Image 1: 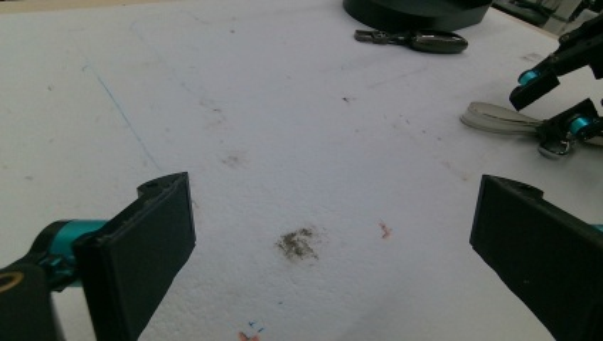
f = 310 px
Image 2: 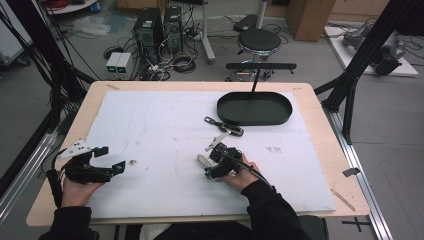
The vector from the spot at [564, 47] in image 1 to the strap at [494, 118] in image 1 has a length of four inches.
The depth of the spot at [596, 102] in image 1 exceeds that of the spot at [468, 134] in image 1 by four inches.
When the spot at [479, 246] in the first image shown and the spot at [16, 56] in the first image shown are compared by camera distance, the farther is the spot at [16, 56] in the first image shown.
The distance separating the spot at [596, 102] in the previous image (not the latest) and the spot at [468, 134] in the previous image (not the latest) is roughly nine inches.
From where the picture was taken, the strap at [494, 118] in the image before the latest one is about eleven inches away.
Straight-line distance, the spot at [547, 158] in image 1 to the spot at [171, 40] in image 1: fifteen inches.
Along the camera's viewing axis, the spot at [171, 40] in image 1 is twelve inches out.
